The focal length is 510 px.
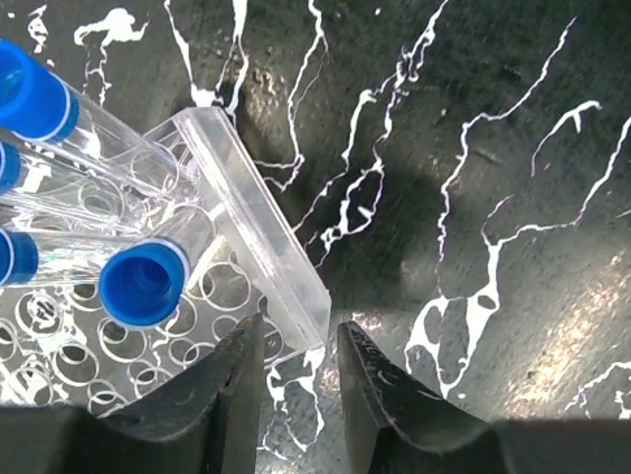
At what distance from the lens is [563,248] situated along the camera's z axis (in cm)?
16.9

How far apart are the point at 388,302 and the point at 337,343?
0.024 metres

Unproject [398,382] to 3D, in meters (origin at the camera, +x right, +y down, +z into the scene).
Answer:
(0.016, 0.028, 0.097)

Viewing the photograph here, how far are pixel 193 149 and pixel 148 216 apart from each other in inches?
1.14

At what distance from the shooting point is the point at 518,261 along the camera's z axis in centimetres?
17.1

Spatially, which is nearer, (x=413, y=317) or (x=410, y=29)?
(x=410, y=29)

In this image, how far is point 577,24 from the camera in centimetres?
15.2

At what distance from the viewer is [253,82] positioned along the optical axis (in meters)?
0.162

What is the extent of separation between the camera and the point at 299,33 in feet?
0.517

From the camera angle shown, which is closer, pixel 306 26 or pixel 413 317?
pixel 306 26

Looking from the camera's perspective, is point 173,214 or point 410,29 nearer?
point 410,29

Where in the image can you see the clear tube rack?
(263,244)

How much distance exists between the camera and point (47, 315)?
7.36 inches

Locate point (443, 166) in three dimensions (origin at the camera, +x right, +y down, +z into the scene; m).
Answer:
(0.041, -0.023, 0.165)

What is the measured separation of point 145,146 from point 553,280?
14.2 cm

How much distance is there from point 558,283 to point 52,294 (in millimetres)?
180

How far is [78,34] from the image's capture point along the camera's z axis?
6.35 inches

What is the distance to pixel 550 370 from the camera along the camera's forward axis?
0.590ft
